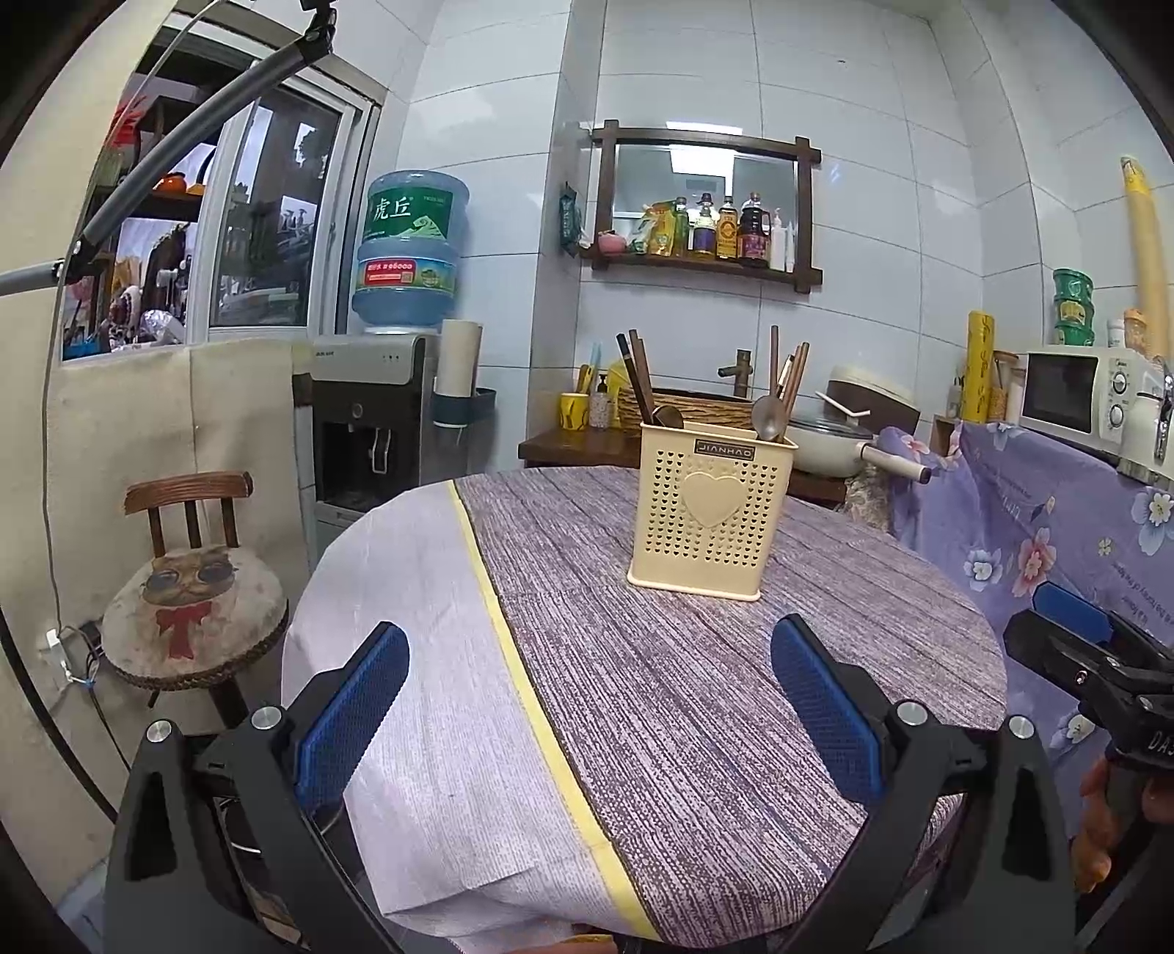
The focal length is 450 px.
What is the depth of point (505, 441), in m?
1.142
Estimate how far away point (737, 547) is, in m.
0.395
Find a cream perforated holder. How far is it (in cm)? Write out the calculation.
Position in the image: (709, 515)
Edge pixels: (639, 499), (777, 520)
Span in pixels = √((777 - 639)² + (520 - 499)²) = 140 px
Physical span ≈ 12.8 cm
Depth = focal length · physical span / span in pixels = 450 · 12.8 / 140 = 41.1 cm
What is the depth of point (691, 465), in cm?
38.0
